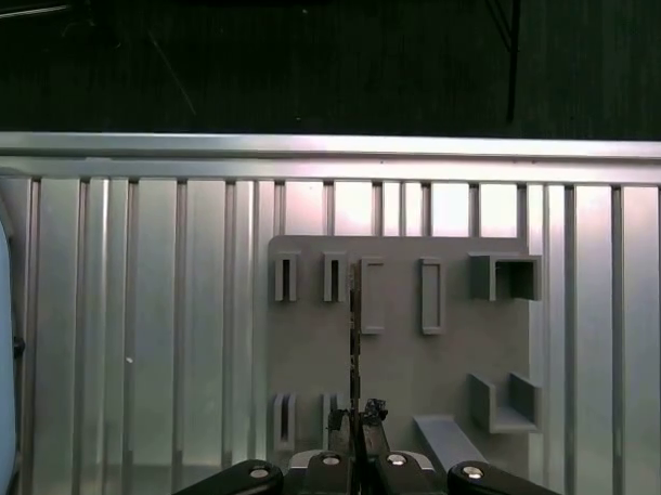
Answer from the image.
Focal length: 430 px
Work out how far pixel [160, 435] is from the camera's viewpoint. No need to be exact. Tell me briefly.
Depth: 0.34 m.

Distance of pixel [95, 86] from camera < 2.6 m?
yes

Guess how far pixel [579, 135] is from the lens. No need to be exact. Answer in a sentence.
I'd estimate 1.17 m.

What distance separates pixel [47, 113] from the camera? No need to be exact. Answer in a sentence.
The depth is 1.12 m.

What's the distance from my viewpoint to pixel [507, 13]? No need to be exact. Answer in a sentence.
I'd say 1.11 m.

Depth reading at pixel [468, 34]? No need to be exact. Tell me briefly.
1.17 m or so.

